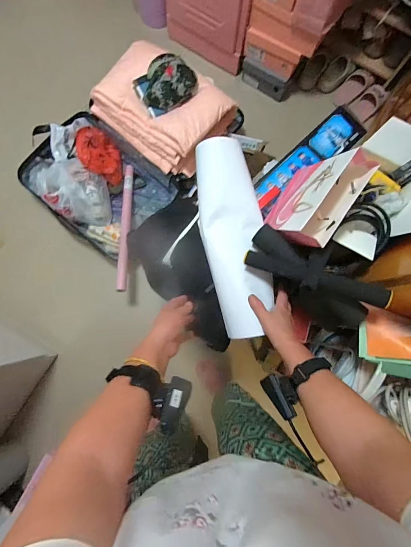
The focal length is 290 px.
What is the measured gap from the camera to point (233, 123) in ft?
4.084

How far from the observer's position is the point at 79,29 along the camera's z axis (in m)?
1.544

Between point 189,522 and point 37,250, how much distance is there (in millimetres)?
1419

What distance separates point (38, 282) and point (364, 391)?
1.406 metres

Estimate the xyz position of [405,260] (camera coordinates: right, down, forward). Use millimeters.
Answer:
(351, -23, 513)

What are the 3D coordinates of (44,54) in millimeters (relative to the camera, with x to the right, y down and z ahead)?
(-870, -1186, 1576)

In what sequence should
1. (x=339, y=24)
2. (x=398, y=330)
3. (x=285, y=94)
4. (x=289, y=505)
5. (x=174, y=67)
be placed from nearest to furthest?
(x=289, y=505) → (x=398, y=330) → (x=174, y=67) → (x=339, y=24) → (x=285, y=94)

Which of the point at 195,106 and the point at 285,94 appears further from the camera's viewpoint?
the point at 285,94

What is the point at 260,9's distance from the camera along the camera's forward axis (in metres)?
1.096

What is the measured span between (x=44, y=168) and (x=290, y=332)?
1217 mm

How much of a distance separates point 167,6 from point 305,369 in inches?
61.87

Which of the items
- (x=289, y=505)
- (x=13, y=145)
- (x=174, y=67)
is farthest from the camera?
(x=13, y=145)

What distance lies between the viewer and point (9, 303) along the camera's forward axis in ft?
4.379

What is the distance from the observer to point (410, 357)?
0.510 meters

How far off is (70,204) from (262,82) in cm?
101.3

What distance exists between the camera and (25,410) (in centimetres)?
123.7

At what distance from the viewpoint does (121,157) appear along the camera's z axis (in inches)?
51.21

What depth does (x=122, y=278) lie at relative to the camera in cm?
112.8

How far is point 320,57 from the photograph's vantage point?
1.321 meters

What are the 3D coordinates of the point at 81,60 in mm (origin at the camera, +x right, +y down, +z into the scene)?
(-695, -1194, 1633)

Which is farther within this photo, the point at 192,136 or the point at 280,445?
the point at 192,136

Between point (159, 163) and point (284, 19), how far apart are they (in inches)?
27.25
